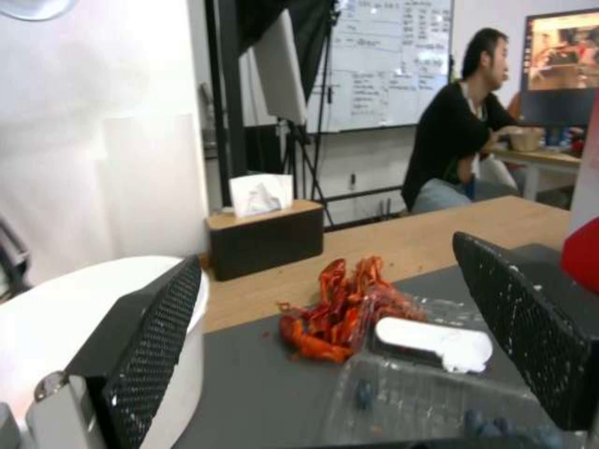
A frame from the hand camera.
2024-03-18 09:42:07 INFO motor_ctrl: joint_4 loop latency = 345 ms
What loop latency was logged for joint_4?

345 ms

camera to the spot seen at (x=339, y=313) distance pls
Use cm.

41.0 centimetres.

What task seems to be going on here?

A robot gripper seems to be handling food items on a table.

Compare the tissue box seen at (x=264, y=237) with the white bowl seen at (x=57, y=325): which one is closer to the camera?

The white bowl.

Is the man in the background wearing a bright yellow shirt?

No, it's black.

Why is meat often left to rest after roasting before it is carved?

Resting helps the meat hold on to its juices when it is cut.

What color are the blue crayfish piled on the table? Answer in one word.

Red

